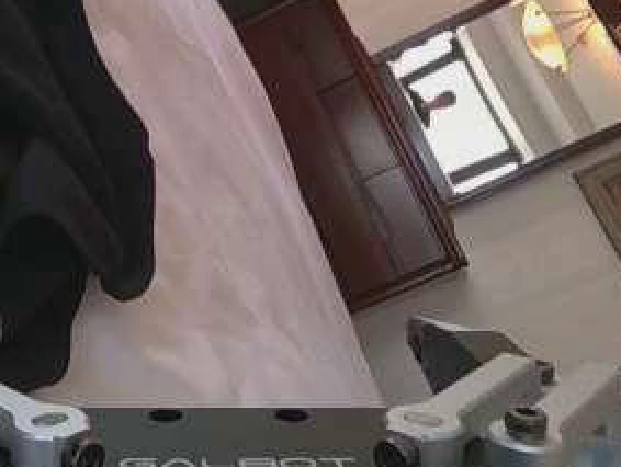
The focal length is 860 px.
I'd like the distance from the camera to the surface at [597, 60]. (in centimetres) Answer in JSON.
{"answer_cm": 337}
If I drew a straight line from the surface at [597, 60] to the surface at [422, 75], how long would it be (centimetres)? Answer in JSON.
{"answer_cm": 64}
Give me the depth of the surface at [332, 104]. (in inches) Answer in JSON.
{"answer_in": 121}
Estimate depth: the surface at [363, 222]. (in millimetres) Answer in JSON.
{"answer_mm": 3025}
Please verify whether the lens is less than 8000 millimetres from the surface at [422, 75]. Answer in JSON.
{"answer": true}
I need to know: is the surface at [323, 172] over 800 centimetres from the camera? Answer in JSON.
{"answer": false}
